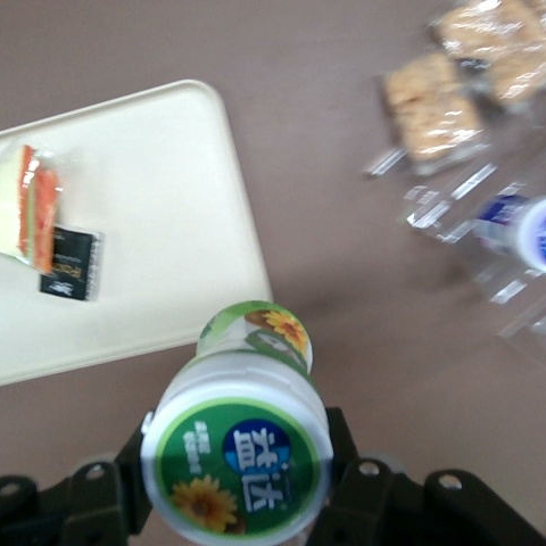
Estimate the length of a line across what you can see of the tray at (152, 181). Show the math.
Actual span ≈ 27.0 cm
Edge pixels: (48, 118), (115, 359)
Span in the image = √((115 − 48)² + (359 − 118)²) = 250 px
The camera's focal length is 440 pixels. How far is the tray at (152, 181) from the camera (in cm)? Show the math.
Distance from the camera = focal length × actual span / span in the image = 440 × 27.0 / 250 = 47.5 cm
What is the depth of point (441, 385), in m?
0.495
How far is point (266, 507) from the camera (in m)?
0.122
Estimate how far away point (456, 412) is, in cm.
50.1
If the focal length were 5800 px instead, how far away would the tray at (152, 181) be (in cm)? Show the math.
Distance from the camera = focal length × actual span / span in the image = 5800 × 27.0 / 250 = 626.4 cm
